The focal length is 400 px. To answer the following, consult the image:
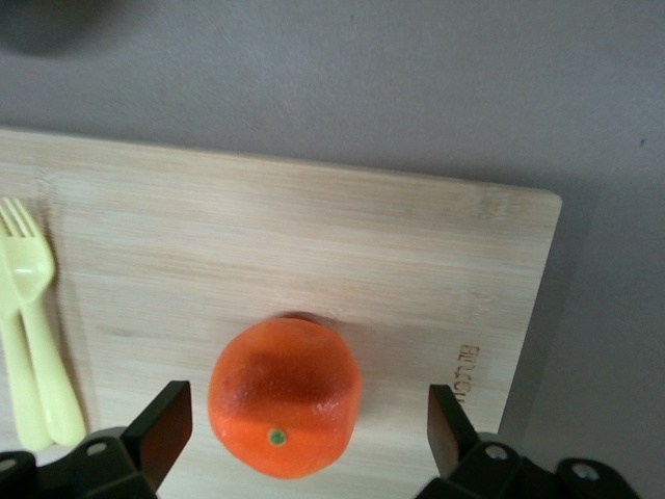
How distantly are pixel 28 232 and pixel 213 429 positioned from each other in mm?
145

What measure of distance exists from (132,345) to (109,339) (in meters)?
0.014

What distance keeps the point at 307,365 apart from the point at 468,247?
9.6 centimetres

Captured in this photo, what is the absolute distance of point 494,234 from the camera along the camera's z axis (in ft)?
0.644

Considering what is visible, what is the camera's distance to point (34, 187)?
0.209 m

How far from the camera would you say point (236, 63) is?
0.194m

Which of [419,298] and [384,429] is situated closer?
[419,298]

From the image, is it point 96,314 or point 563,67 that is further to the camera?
point 96,314

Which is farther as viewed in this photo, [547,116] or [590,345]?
[590,345]

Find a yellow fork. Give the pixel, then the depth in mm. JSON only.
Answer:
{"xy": [31, 333], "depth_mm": 227}

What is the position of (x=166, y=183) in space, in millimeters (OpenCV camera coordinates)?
(-85, -36, 202)

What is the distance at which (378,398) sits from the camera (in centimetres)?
22.9

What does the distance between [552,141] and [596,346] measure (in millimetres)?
117

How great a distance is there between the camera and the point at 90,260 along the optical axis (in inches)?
8.60

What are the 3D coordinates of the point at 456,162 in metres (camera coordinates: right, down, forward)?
(0.060, -0.045, 0.199)

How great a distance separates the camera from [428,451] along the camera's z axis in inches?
9.35

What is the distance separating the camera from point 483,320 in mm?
210

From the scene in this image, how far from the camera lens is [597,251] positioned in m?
0.207
